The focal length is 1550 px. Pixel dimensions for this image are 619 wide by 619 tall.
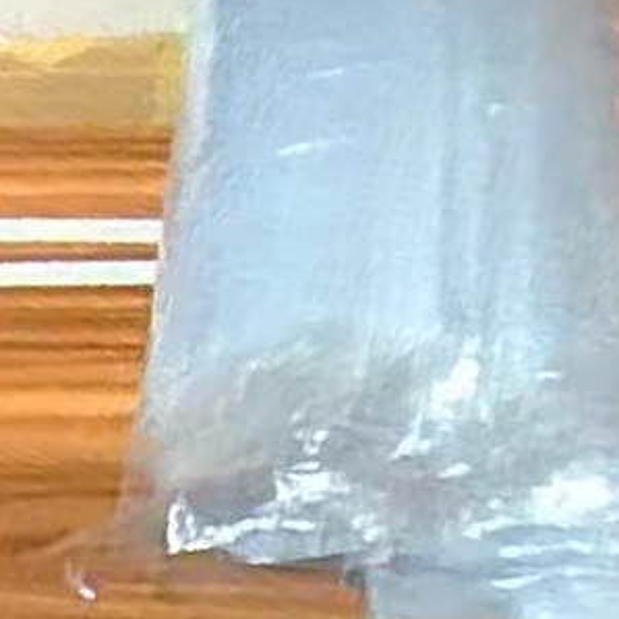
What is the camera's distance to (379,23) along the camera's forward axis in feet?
1.941

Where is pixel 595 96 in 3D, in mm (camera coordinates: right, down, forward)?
(98, -73, 535)

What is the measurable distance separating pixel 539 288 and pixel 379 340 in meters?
0.053

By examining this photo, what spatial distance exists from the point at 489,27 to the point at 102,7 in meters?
0.210

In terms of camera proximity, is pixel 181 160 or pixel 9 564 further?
pixel 181 160

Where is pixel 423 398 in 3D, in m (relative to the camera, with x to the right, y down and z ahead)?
(0.033, 0.026, 0.467)

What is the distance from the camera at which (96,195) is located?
0.635 m

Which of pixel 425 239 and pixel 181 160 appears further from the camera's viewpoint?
pixel 181 160

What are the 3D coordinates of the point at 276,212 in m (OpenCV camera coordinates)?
(-0.011, -0.034, 0.537)

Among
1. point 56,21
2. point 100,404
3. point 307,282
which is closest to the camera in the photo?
point 307,282

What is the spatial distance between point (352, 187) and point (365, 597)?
134mm

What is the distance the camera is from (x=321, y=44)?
1.940 feet

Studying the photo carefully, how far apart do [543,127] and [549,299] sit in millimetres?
77

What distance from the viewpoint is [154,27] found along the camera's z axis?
0.691 meters

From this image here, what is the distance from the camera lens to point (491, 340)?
471mm

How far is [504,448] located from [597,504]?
0.035m

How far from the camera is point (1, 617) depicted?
0.504 meters

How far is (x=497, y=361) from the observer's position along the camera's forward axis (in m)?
0.468

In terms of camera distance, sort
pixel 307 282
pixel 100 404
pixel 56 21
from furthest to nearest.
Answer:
pixel 56 21 > pixel 100 404 > pixel 307 282

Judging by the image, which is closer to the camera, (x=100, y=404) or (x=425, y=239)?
(x=425, y=239)

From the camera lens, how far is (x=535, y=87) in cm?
54.5

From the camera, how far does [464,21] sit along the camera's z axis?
58.2cm

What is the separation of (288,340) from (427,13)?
178 millimetres
